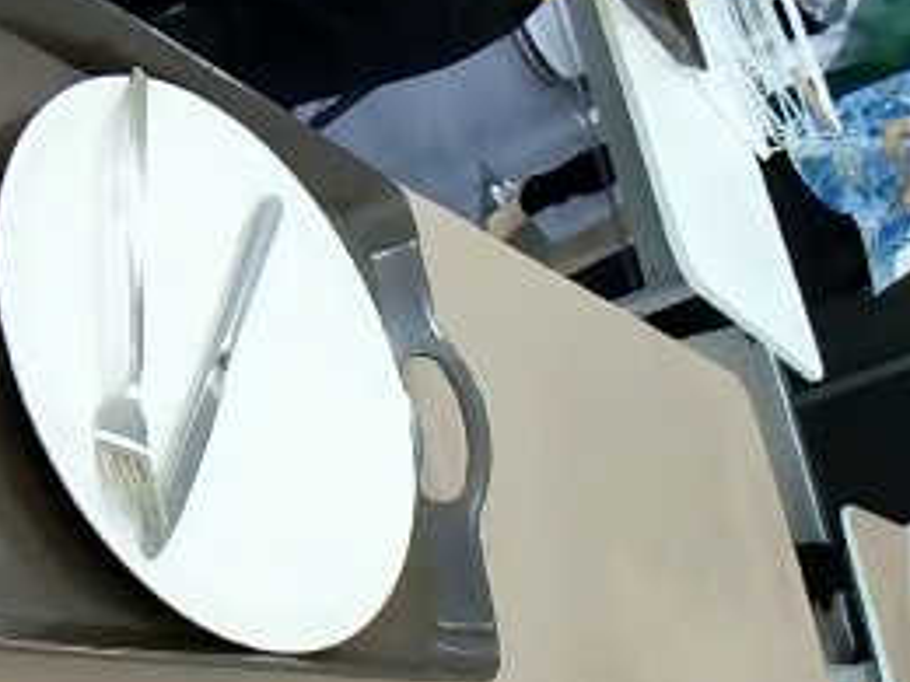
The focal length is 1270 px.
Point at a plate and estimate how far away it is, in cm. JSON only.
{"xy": [281, 557], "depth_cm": 51.8}
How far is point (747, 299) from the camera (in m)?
1.586
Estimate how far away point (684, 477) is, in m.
1.046
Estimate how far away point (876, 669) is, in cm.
208.2
